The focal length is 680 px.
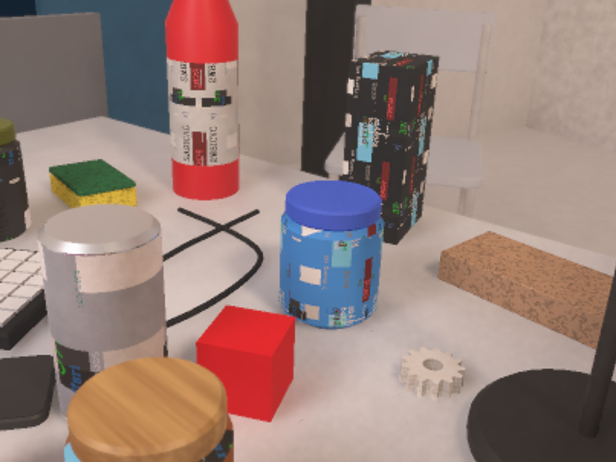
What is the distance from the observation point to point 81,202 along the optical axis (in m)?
0.69

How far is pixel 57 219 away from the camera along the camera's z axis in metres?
0.38

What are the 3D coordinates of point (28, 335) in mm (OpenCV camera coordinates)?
(-203, 76, 496)

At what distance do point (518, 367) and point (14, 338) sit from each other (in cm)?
35.6

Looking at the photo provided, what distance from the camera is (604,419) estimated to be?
0.40m

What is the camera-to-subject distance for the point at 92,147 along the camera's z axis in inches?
36.46

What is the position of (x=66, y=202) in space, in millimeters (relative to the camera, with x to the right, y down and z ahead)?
(-256, -30, 726)

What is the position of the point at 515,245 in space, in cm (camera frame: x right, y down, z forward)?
(18.7, 1.3, 60.8)

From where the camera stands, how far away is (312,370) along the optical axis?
18.39 inches

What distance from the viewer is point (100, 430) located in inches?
10.28

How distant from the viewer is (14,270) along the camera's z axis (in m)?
0.56

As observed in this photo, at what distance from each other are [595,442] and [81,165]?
0.59m

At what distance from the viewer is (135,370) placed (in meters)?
0.30

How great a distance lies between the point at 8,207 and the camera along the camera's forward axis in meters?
0.63
